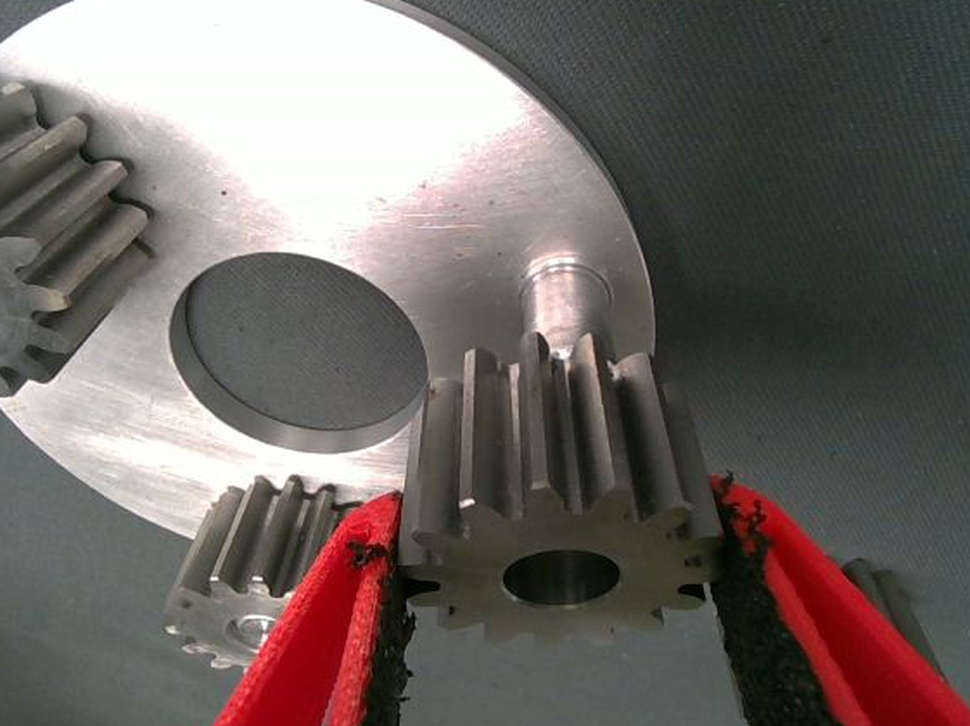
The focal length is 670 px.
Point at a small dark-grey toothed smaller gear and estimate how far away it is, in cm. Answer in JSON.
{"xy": [261, 534], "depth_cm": 14.3}
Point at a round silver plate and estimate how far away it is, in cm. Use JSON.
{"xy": [296, 114], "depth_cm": 10.3}
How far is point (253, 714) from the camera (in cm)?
6.1
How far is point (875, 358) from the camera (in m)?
0.137
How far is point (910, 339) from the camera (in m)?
0.134
